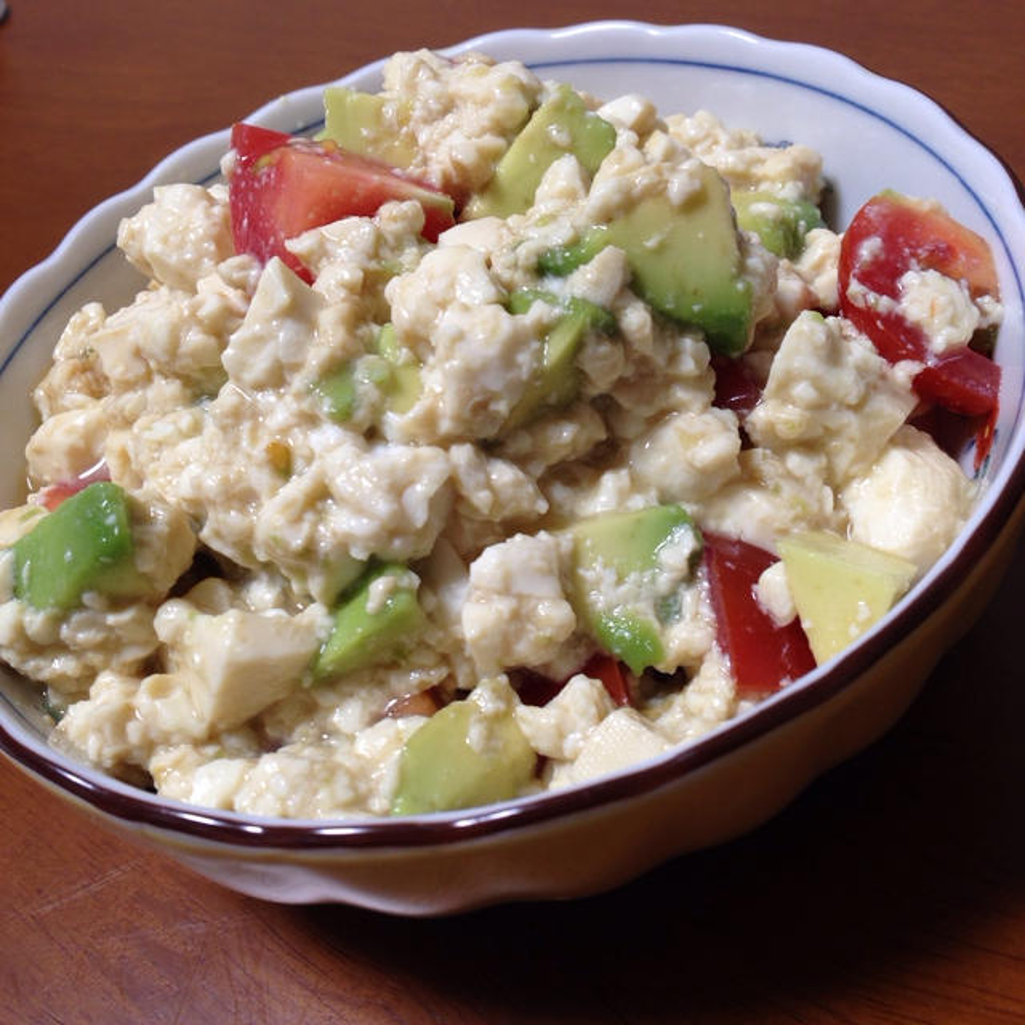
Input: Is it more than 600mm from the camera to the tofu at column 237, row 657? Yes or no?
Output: no
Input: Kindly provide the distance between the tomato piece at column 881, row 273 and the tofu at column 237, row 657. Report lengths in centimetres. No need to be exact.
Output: 11
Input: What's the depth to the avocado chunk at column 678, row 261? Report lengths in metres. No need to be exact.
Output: 0.26
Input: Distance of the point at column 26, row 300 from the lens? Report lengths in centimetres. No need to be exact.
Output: 31
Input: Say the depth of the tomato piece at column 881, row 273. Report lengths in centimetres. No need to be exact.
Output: 27
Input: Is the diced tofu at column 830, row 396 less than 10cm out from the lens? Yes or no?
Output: no
